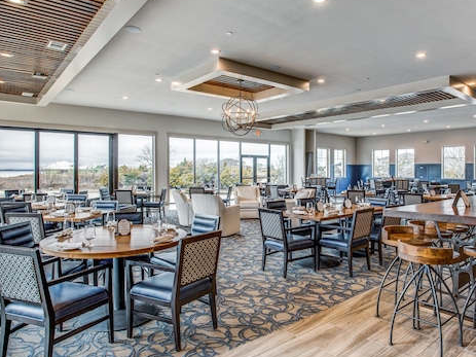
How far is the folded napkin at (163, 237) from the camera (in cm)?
320.9
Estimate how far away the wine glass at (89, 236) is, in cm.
345.7
